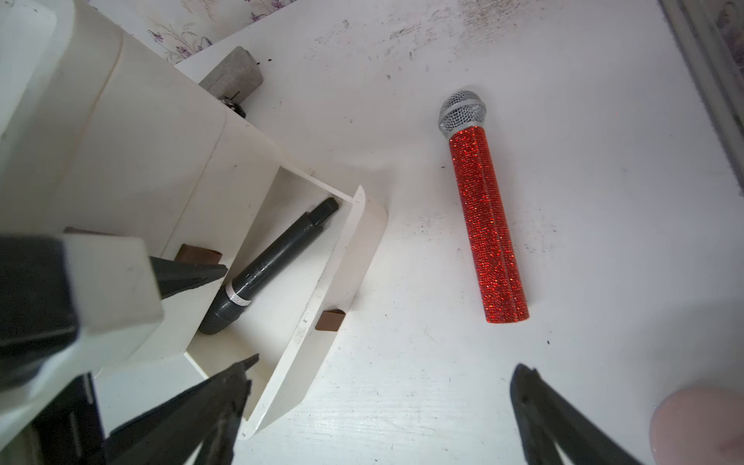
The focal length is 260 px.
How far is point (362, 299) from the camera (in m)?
0.323
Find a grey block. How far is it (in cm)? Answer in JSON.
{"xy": [233, 76], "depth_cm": 43.8}
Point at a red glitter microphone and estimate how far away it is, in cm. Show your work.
Location: (487, 225)
Endpoints: (457, 91), (505, 323)
Size in the image = √((505 − 457)² + (323 − 91)²) = 237 px
Actual size ≈ 22.4 cm
Distance = focal length × actual size ÷ size in the image = 260 × 22.4 ÷ 237 = 24.6 cm
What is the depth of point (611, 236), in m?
0.252
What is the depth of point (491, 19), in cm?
33.5
